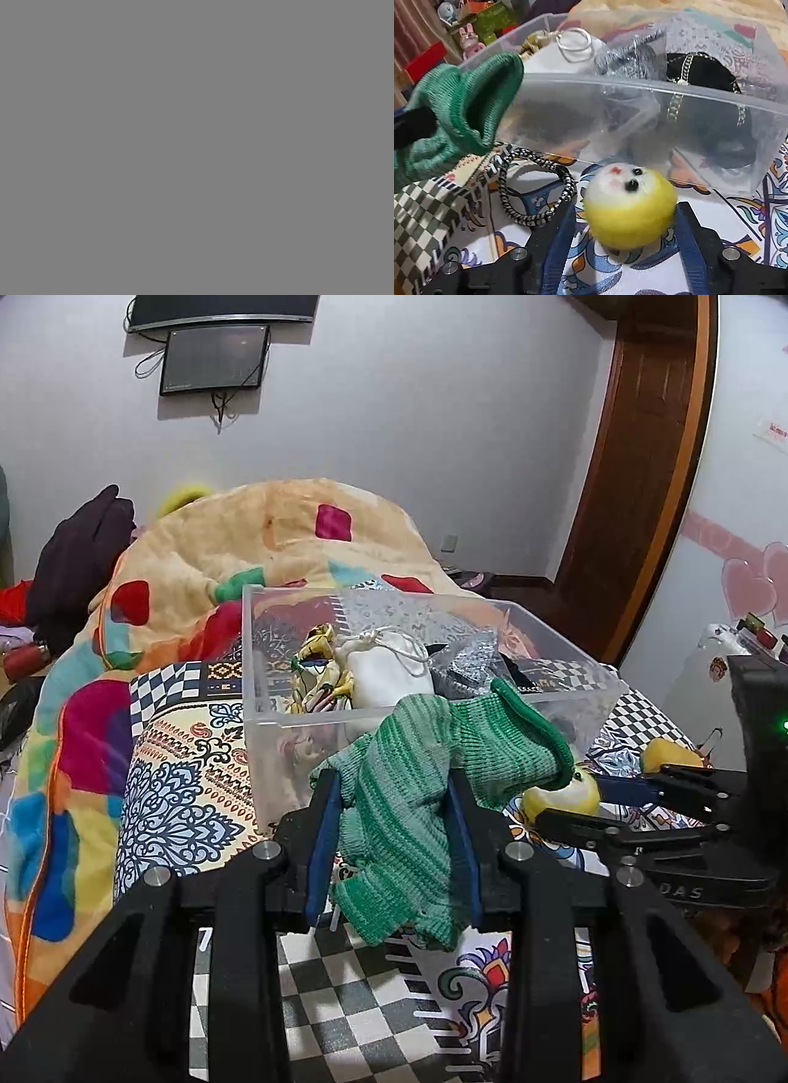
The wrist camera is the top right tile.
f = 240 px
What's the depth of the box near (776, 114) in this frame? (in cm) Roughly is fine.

9 centimetres or so.

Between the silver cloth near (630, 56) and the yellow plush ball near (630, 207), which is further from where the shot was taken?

Farther: the silver cloth

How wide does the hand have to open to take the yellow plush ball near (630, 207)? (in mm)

Approximately 45 millimetres.

